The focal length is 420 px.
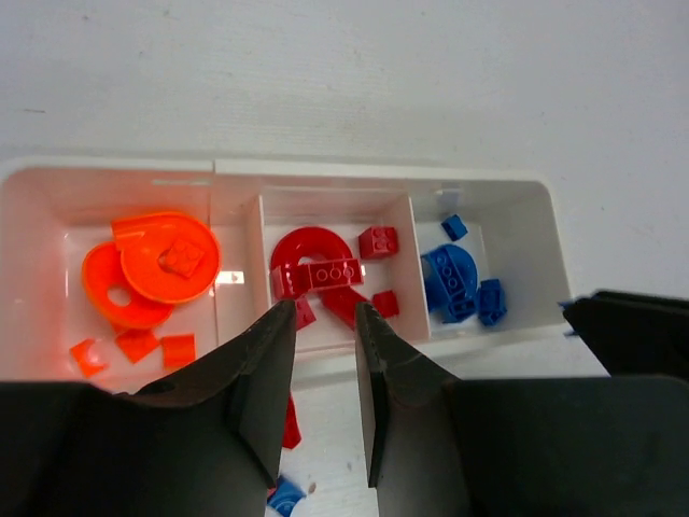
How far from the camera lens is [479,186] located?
247mm

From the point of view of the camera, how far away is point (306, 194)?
0.728 ft

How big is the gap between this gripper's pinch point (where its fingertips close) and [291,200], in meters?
0.095

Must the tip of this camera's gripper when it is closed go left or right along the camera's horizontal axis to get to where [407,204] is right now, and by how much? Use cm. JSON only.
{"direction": "right", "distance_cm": 4.0}

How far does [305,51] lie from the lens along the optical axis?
0.942ft

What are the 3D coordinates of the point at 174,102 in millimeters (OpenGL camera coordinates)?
(-102, 96, -248)

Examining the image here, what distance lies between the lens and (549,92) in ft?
1.207

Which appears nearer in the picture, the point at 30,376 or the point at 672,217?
the point at 30,376

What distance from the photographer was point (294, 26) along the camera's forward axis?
28.8 centimetres

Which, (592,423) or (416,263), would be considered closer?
(592,423)

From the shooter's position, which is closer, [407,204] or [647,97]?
[407,204]

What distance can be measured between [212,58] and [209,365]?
23.7 cm

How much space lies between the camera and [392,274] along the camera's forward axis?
264 millimetres

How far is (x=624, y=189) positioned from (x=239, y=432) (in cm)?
42.0

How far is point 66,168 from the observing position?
0.548ft

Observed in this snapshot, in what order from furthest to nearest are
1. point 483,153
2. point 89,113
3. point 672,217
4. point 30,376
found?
point 672,217 > point 483,153 > point 89,113 > point 30,376

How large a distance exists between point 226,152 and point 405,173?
110 mm

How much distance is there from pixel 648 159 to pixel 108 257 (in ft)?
1.508

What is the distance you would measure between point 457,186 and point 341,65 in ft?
0.421

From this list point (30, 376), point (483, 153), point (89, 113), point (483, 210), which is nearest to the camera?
point (30, 376)

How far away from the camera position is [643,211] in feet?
1.247

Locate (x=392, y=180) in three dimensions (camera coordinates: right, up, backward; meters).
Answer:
(0.024, 0.044, -0.220)

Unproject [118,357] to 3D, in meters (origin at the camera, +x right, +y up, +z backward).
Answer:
(-0.115, -0.046, -0.210)

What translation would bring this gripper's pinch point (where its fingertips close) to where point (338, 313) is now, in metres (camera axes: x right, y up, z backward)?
(0.001, -0.012, -0.094)

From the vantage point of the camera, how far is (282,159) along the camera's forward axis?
0.265 m

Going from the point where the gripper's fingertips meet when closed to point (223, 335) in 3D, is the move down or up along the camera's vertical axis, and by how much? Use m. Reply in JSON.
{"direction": "down", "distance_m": 0.022}

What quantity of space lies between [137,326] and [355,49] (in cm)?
23.7
